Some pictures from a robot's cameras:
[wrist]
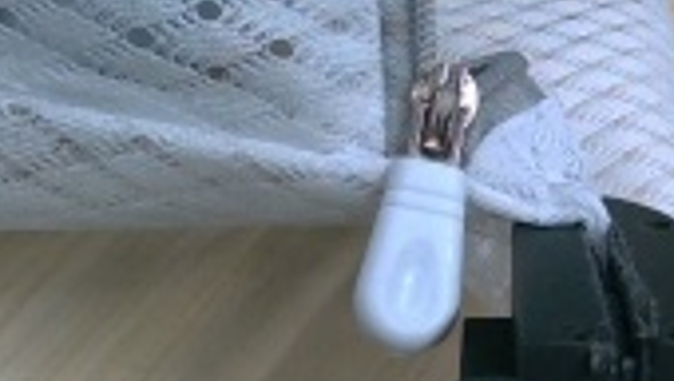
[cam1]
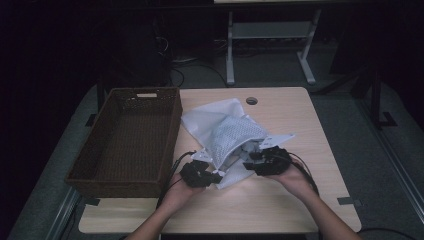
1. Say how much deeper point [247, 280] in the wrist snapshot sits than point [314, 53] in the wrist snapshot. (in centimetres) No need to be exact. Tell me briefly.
by 6 cm
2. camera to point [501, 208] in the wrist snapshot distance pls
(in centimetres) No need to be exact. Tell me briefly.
9 cm, roughly.
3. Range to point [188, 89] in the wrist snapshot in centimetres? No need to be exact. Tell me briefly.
It's about 8 cm away.
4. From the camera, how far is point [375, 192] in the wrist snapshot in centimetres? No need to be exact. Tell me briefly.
I'd say 8 cm.
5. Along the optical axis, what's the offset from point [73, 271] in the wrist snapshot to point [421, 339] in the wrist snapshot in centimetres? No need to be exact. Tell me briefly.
-6 cm, approximately.
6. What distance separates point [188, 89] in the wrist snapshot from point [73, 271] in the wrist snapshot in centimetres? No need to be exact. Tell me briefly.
About 6 cm, straight-line.
